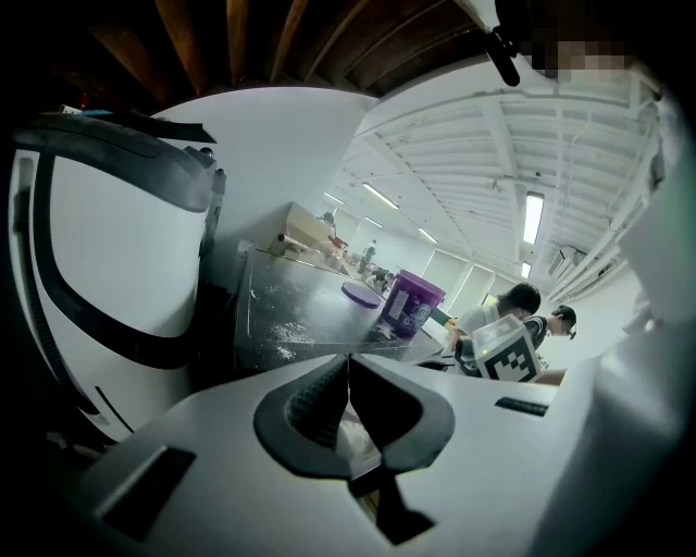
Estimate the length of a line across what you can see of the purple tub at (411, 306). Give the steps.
True span ≈ 13.4 cm
Edges: (388, 295), (428, 317)
Span in the image = sqrt((428 - 388)^2 + (317 - 295)^2) = 46 px
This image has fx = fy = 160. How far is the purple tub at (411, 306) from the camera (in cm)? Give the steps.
Distance from the camera = focal length * true span / span in the image = 160 * 13.4 / 46 = 46.6 cm
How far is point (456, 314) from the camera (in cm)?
469.7
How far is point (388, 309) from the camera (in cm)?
48.8
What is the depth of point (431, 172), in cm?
227.7
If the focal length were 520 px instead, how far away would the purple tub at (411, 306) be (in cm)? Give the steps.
Distance from the camera = focal length * true span / span in the image = 520 * 13.4 / 46 = 151.5 cm
